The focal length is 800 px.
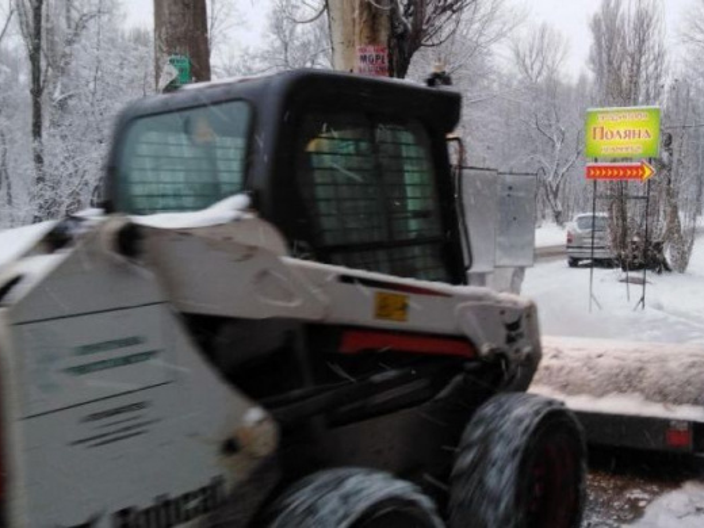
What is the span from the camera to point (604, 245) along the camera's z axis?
21133mm

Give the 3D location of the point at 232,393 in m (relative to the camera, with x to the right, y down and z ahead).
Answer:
(-0.36, 0.39, 2.48)

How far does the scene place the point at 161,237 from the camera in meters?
2.31

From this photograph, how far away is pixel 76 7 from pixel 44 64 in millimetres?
2465

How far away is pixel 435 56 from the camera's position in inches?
1035

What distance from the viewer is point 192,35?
7.51 metres

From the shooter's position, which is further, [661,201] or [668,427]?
[661,201]

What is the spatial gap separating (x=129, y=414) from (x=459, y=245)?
2.19 m

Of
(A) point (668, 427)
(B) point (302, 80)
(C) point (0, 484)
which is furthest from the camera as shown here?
(A) point (668, 427)

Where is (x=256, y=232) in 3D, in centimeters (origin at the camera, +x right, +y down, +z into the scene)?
(-30, -10, 257)

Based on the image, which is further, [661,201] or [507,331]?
[661,201]

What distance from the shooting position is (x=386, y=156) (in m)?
3.55

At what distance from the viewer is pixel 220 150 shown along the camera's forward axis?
321 centimetres

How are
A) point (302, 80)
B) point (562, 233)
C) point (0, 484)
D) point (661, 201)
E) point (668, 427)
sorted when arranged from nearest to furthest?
point (0, 484) < point (302, 80) < point (668, 427) < point (661, 201) < point (562, 233)

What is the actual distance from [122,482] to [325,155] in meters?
1.54

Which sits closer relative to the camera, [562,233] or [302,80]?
[302,80]

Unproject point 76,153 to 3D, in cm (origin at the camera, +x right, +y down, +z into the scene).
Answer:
(-884, -355, 2641)

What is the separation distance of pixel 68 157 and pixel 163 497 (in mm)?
25804

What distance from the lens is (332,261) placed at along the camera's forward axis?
3.25 meters

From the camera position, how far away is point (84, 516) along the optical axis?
205 cm

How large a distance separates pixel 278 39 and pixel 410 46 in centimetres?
2570

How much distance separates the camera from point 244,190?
3.07 meters

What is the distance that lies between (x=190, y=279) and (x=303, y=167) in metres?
0.88
